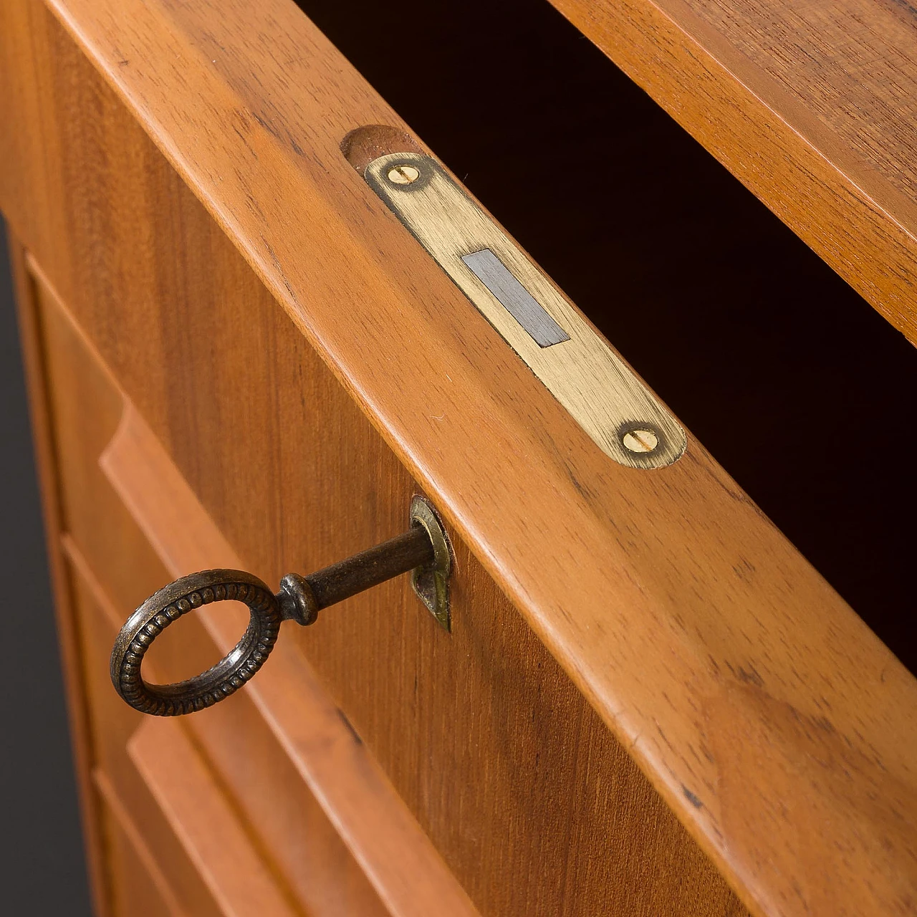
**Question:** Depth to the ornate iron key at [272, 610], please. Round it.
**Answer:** 24 cm

